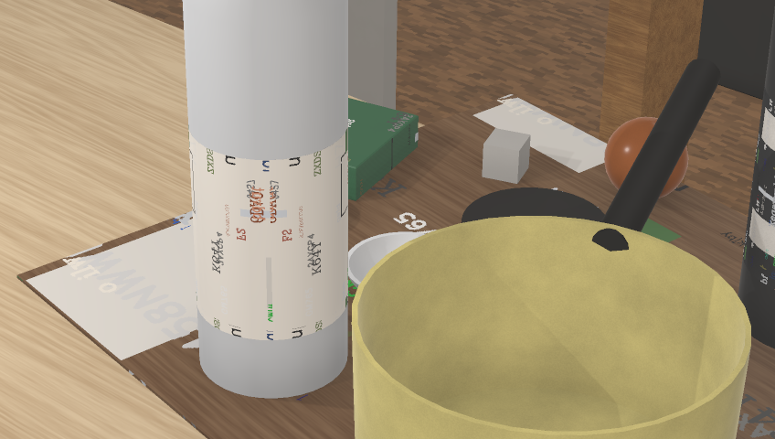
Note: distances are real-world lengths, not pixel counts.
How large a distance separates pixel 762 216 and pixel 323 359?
0.889 feet

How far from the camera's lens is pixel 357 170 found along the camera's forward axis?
1.24 meters

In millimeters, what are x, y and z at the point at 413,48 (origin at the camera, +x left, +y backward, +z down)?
(-53, -3711, -344)

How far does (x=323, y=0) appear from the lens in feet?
3.12

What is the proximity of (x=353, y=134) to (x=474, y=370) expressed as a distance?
28.4 centimetres

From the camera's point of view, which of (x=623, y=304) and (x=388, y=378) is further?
(x=623, y=304)

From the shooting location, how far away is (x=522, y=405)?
1046 millimetres

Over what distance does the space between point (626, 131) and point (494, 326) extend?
0.25 meters

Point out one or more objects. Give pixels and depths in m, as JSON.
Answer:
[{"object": "pot", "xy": [556, 321], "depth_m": 1.038}]

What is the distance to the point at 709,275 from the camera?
0.96 metres

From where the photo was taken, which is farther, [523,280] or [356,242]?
[356,242]

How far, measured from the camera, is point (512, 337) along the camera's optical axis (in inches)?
41.12

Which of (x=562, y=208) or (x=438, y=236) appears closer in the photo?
(x=438, y=236)

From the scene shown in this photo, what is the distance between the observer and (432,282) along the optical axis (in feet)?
3.30

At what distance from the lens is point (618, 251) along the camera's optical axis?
1005 mm

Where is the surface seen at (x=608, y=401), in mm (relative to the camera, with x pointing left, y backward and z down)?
(-126, -1050, 104)

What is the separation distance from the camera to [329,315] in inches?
41.22

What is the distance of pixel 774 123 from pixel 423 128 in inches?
14.08
